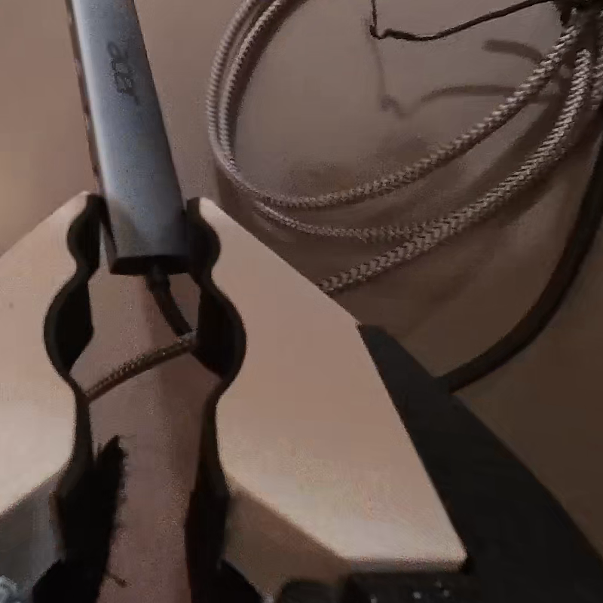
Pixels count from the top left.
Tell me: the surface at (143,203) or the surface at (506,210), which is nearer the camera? the surface at (143,203)
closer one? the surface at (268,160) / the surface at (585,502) the surface at (585,502)
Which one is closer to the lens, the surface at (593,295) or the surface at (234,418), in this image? the surface at (234,418)
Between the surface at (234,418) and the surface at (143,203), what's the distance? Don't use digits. seventy-eight millimetres
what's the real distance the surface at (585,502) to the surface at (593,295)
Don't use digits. forty-three millimetres
